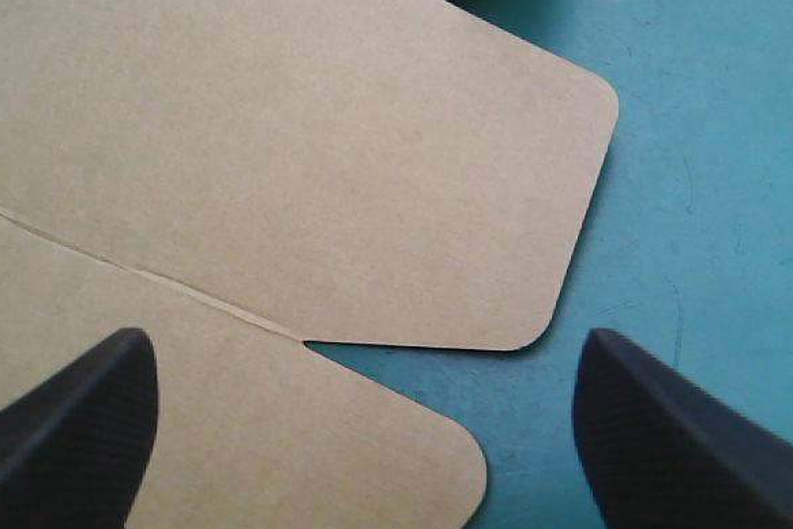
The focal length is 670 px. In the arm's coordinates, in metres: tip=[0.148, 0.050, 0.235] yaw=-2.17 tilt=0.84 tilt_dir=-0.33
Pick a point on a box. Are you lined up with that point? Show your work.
Box: at (263, 135)
Where the gripper would land, going straight down: (468, 452)
Error right in the image: about -0.095 m
Error up in the image: about 0.151 m
Image right, in the arm's axes = (cos(yaw), sin(yaw)) = (cos(-2.17), sin(-2.17)) = (-0.564, -0.826)
Image up, in the arm's axes = (-sin(yaw), cos(yaw)) = (0.826, -0.564)
Move = error right * image right + error up * image up = -0.095 * (-0.564, -0.826) + 0.151 * (0.826, -0.564) = (0.178, -0.007) m
Goal = tip + move = (0.148, 0.050) + (0.178, -0.007) = (0.326, 0.043) m
Length of the move = sqrt(0.178^2 + (-0.007)^2) = 0.178 m
Lined up (within 0.02 m)? 0.178 >= 0.02, so no
